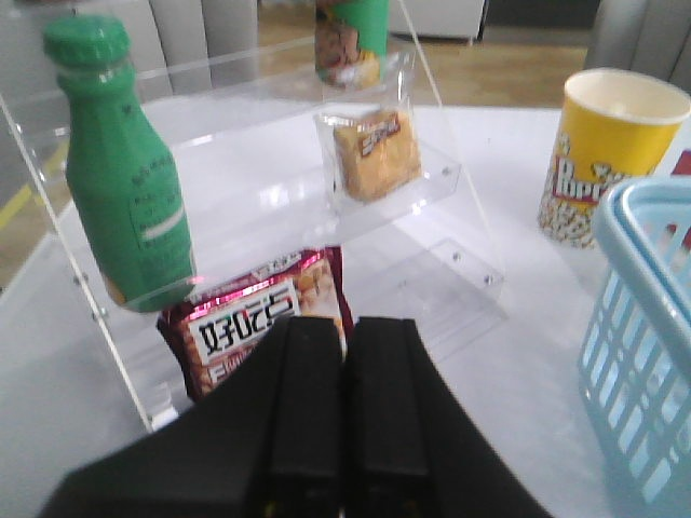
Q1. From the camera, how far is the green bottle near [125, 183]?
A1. Approximately 12.6 in.

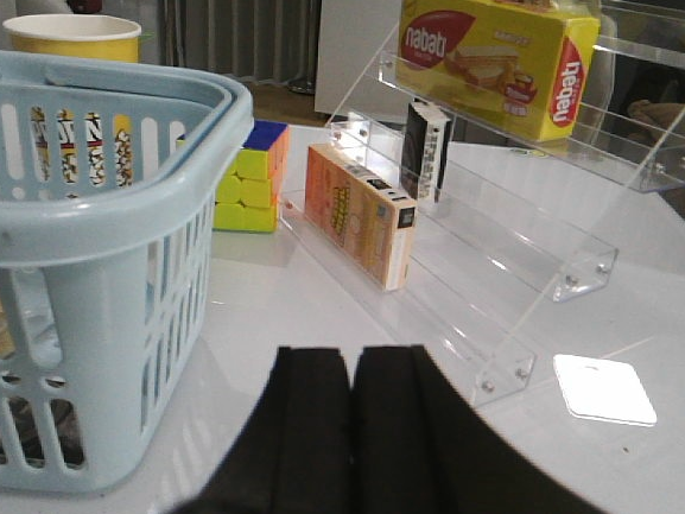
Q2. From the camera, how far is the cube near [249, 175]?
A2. Approximately 21.7 in.

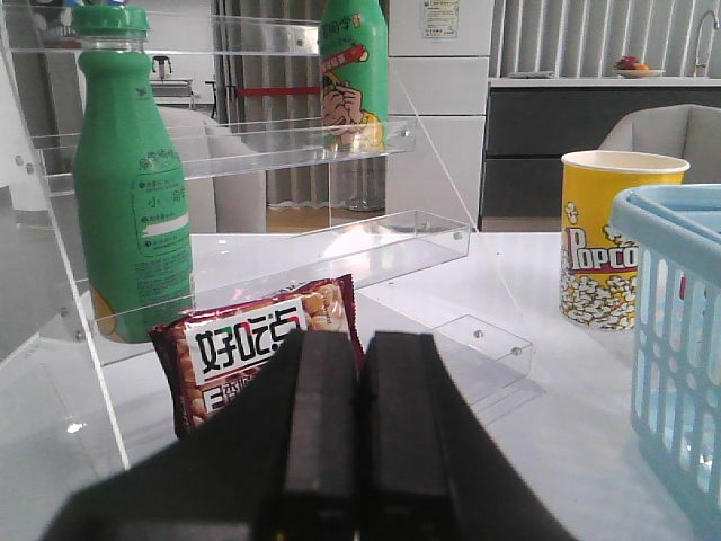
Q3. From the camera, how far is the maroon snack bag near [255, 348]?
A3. Approximately 13.8 in.

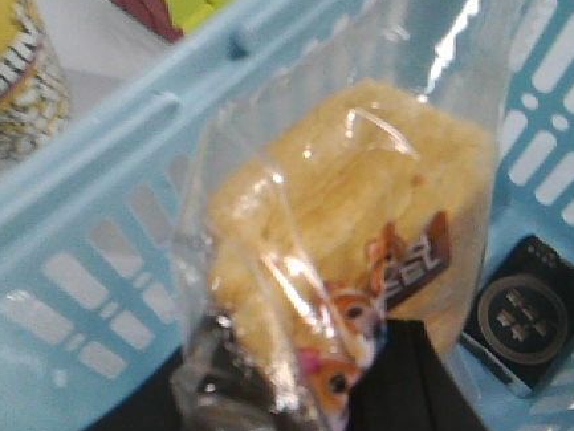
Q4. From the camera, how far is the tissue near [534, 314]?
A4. Approximately 13.7 in.

